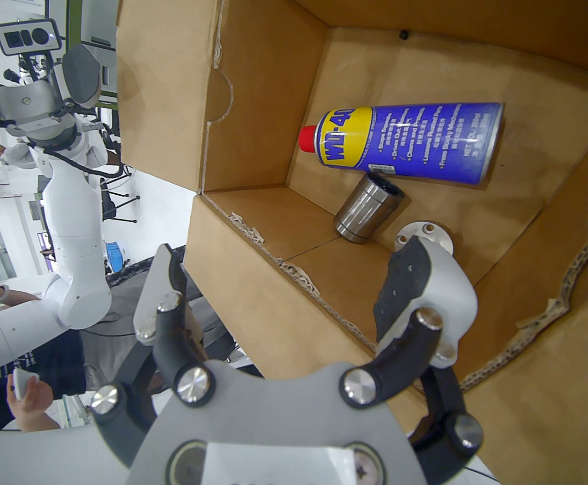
Q: Find the depth of the steel cylinder at 367,209. Give it in cm. Number only.
A: 24.2
Q: Would you say point 146,239 is behind point 354,315, depth-wise, from the camera's view?
A: Yep.
Q: Tell me the distance from the camera to point 169,145. Give it in cm. Number only.
A: 25.5
